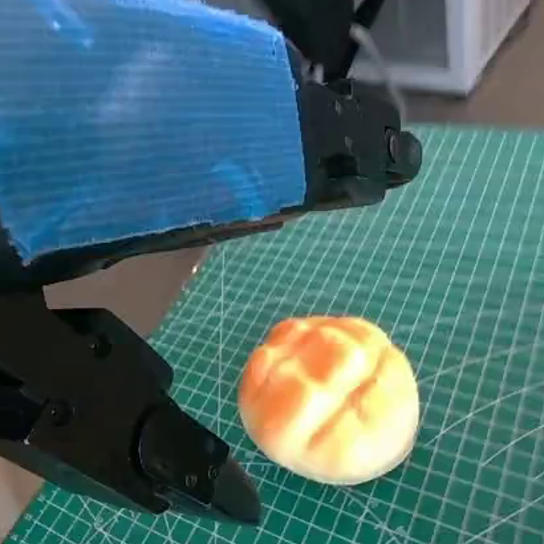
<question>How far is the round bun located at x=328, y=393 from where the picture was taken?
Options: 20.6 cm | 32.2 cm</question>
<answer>20.6 cm</answer>
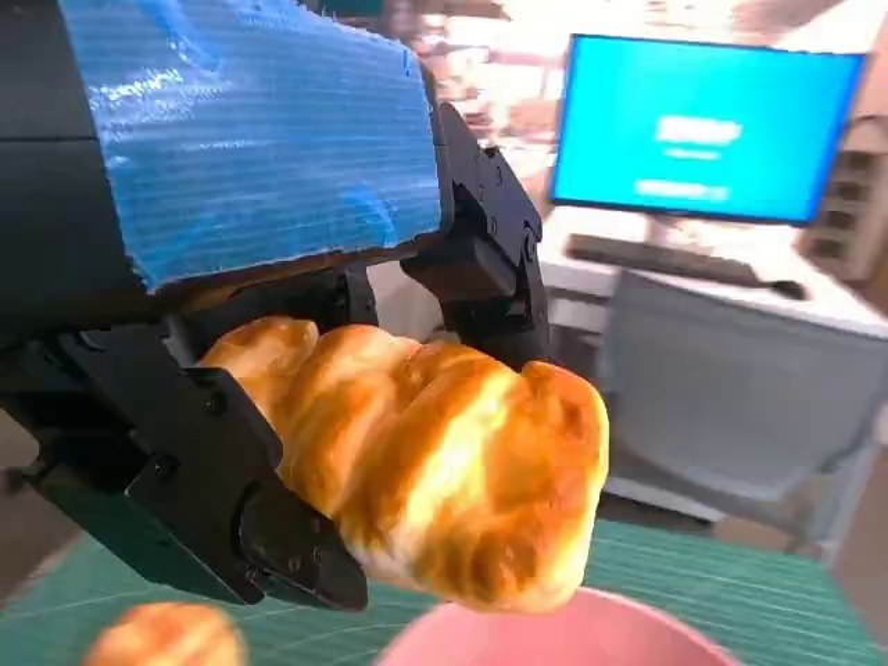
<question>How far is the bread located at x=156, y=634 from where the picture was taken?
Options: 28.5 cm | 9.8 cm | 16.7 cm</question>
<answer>28.5 cm</answer>
